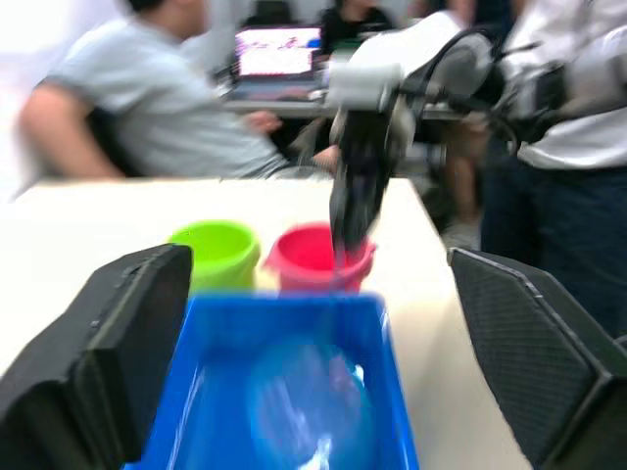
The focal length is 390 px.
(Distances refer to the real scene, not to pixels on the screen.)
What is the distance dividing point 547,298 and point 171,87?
1.026m

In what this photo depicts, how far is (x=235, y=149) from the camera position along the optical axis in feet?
3.416

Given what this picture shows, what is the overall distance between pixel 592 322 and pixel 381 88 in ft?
0.801

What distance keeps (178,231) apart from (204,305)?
134mm

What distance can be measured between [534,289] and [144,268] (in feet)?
0.230

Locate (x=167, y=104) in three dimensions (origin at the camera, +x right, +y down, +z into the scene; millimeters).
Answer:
(-353, -317, 950)

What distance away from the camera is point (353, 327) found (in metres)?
0.376

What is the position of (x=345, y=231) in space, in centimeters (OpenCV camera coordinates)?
(2.9, -0.2, 32.3)

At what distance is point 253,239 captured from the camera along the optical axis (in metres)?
0.463

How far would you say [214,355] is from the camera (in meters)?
0.389

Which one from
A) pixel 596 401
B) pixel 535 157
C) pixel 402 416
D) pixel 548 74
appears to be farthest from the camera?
pixel 535 157

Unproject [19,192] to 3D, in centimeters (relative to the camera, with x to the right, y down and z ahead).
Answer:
(-59.2, -8.3, 78.3)

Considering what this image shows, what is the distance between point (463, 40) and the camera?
0.331 meters

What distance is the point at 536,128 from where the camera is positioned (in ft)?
1.177

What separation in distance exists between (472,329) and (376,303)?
28.8cm

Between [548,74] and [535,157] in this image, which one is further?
[535,157]

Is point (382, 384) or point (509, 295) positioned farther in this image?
point (382, 384)

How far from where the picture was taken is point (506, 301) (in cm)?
7.3

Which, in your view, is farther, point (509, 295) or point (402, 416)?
point (402, 416)

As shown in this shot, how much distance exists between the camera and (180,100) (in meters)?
0.958

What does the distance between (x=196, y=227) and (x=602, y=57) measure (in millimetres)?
446

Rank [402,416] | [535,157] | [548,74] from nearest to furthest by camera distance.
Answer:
[402,416], [548,74], [535,157]

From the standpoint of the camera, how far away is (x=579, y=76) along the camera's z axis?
1.150 feet
